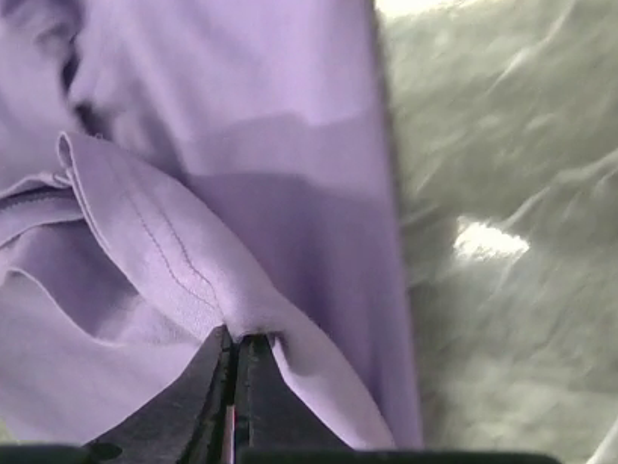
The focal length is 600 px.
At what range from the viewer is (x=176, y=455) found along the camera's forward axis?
0.07 metres

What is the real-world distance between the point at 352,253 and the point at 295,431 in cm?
12.2

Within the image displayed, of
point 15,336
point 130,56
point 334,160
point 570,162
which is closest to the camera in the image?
point 570,162

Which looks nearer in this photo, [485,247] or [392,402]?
[485,247]

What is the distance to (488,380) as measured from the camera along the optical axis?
195 millimetres

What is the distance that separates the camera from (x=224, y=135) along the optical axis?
0.680 feet

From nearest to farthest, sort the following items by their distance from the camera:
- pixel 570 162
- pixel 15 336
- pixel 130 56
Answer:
pixel 570 162
pixel 130 56
pixel 15 336

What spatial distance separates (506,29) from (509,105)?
0.063ft

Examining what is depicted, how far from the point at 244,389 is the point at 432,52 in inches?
4.42

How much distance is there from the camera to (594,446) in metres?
0.19

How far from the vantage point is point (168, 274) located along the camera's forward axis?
15.9 centimetres

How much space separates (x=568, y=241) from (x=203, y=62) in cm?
12.6

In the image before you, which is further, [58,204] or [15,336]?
[15,336]

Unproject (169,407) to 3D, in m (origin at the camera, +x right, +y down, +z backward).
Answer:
(-0.022, 0.027, -0.090)

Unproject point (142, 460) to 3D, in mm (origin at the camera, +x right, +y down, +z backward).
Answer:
(-20, 27, -68)

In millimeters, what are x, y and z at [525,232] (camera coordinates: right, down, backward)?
(61, 0, -174)

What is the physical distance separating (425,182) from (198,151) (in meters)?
0.08

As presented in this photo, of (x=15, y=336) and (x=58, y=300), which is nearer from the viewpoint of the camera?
(x=58, y=300)

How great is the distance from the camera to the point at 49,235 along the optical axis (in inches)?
7.94

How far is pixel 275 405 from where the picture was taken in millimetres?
92

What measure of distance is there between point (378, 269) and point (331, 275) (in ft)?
0.06

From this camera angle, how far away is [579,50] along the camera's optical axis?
0.501ft

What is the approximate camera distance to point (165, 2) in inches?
7.78
